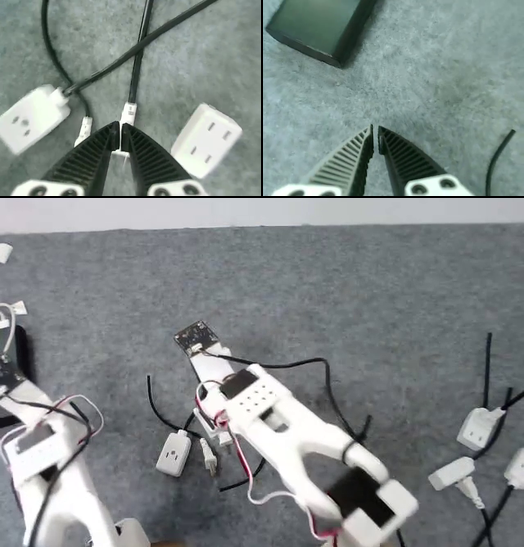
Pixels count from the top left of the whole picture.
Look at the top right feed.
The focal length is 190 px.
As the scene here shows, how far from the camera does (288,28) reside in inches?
5.23

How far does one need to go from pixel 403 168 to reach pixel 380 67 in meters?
0.09

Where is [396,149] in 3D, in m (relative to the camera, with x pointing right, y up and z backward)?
(0.004, -0.028, -0.099)

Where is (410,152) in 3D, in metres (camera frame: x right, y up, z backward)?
(0.011, -0.029, -0.096)

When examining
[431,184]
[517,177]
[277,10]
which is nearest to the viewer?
[431,184]

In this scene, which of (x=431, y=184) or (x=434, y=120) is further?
(x=434, y=120)

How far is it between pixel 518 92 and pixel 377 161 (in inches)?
5.63

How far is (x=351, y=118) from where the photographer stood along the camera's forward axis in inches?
5.86

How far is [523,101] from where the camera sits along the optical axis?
173 millimetres

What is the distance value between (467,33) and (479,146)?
102mm

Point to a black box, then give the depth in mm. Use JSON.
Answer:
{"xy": [315, 28], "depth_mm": 134}

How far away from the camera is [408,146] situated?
0.10 metres

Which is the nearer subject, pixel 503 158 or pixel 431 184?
pixel 431 184

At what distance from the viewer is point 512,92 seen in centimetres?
17.3

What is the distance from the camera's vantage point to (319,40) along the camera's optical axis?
0.13 m

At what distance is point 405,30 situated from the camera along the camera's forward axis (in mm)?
167

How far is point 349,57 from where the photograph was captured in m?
0.16

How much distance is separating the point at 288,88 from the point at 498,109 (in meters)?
0.18
